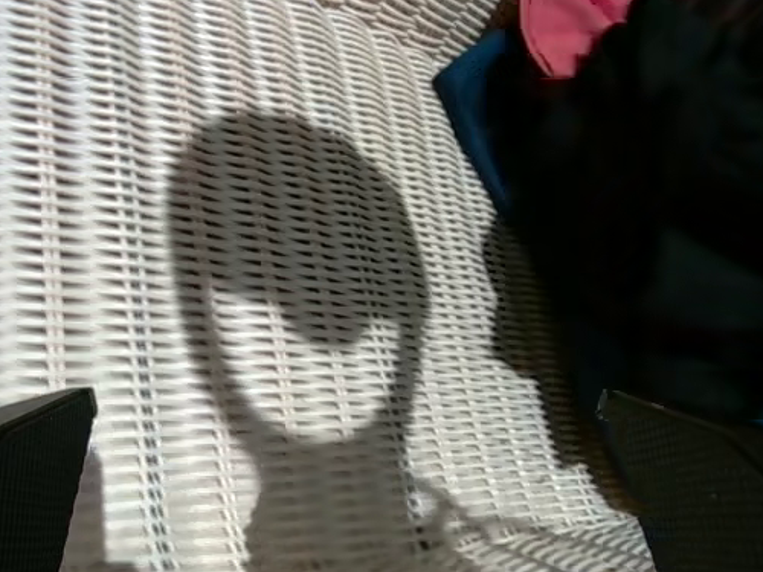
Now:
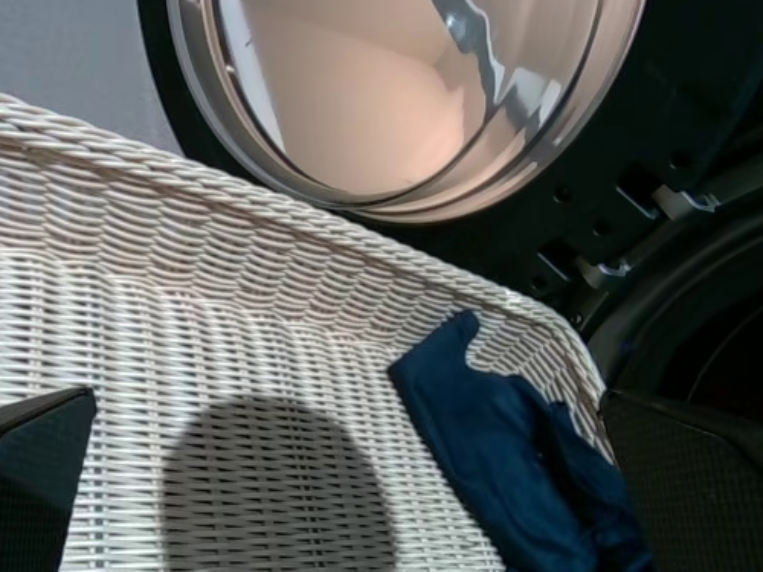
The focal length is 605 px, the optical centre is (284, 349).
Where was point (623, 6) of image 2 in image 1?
out of view
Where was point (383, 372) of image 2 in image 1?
[429, 89]
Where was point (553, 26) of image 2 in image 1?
out of view
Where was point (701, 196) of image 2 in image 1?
out of view
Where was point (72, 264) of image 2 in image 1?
out of view
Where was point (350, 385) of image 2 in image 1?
[392, 86]
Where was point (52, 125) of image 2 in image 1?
out of view
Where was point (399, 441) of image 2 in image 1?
[443, 152]
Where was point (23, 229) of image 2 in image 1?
out of view
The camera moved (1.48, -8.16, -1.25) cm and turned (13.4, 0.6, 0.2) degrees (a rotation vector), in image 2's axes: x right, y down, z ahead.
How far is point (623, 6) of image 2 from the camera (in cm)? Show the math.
Same point in image 1: out of view, so can't triangulate
Estimated depth ≈ 31.0 cm
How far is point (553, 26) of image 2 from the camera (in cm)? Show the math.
Same point in image 1: out of view, so can't triangulate
Estimated depth ≈ 31.2 cm
